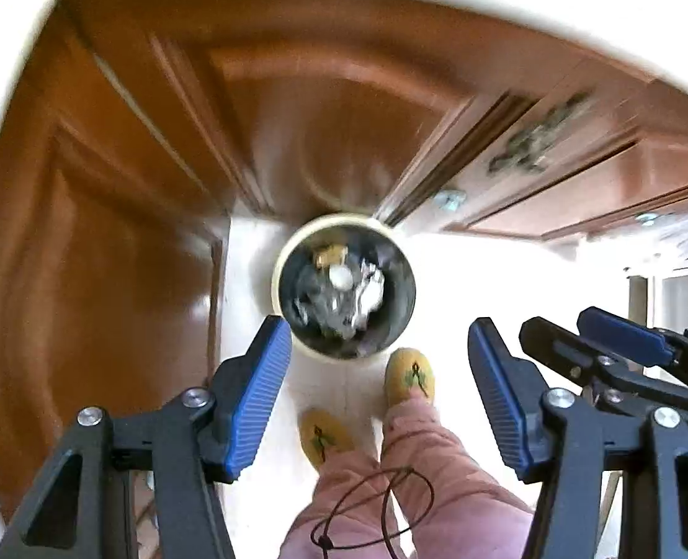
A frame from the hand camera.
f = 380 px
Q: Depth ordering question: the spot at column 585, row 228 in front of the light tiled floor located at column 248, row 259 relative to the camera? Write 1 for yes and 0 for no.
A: 1
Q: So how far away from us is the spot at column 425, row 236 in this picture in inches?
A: 32.1
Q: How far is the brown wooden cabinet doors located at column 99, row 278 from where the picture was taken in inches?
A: 10.9
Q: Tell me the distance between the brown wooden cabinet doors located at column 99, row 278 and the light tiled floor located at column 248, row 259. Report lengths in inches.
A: 20.2
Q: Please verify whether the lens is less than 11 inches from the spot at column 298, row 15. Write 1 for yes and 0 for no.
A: 1
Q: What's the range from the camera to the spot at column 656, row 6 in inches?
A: 3.8
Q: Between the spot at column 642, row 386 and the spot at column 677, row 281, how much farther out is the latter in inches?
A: 24.5
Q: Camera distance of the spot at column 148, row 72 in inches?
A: 8.0
